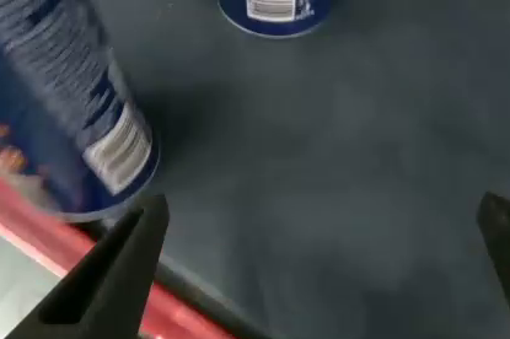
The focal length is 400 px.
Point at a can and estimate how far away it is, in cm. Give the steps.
Location: (275, 19)
Edge pixels: (229, 19), (325, 19)
Size in pixels = 325 - 229 = 96 px
True size: about 5.4 cm
Depth = focal length * true size / size in pixels = 400 * 5.4 / 96 = 22.5 cm
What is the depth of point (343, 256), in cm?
18.2
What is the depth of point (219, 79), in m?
0.214
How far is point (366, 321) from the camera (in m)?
0.171
